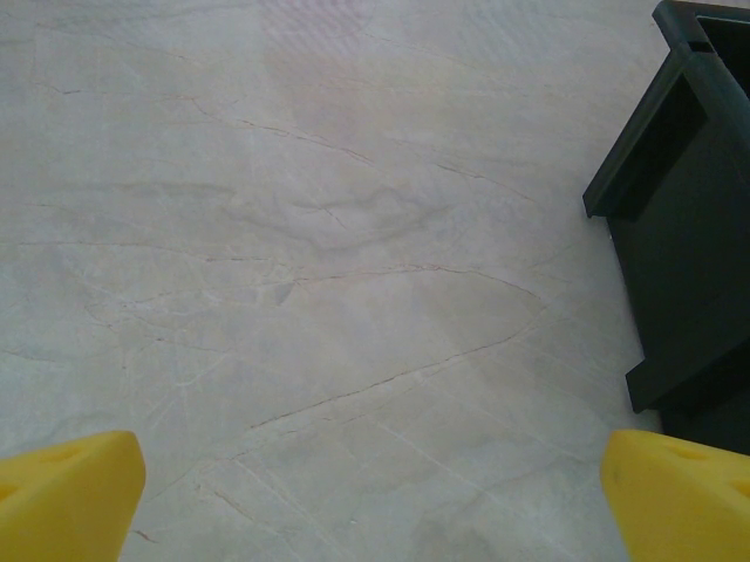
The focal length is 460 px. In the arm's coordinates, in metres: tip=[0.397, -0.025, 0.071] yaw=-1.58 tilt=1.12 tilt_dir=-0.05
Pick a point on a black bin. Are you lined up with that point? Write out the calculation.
Black bin: pixel (691, 221)
Where the gripper would land, going straight down: (358, 513)
Offset right in the picture ≈ 0.105 m
Offset up in the picture ≈ 0.075 m
Picture right, in the arm's axes = (cos(yaw), sin(yaw)) = (cos(-1.58), sin(-1.58)) = (-0.009, -1.000)
Picture up, in the arm's axes = (-sin(yaw), cos(yaw)) = (1.000, -0.009)
Move = offset right × picture right + offset up × picture up = 0.105 × (-0.009, -1.000) + 0.075 × (1.000, -0.009) = (0.074, -0.106) m
Target = tip + move = (0.397, -0.025) + (0.074, -0.106) = (0.471, -0.131) m
Length of the move = √(0.074² + (-0.106)²) = 0.129 m
Lined up (within 0.02 m)? 0.129 ≥ 0.02, so no
